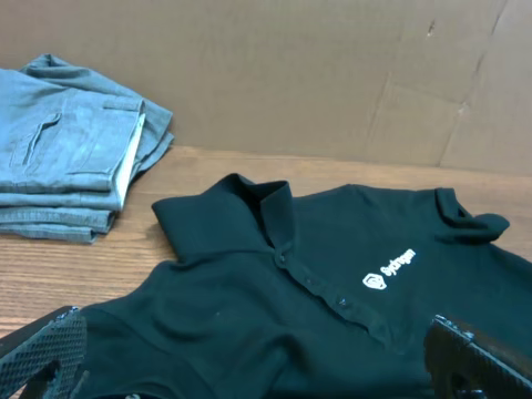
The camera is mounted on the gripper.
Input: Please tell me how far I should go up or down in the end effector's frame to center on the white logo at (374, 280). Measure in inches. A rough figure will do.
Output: 6in down
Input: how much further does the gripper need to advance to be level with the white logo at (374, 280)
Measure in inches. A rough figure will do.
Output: 9in
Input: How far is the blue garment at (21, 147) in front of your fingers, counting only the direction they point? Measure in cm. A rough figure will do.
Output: 32cm
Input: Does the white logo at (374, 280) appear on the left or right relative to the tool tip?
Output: right
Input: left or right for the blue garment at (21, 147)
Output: left
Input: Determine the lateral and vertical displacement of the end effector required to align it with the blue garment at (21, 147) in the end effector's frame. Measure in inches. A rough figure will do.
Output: 11in left / 2in down
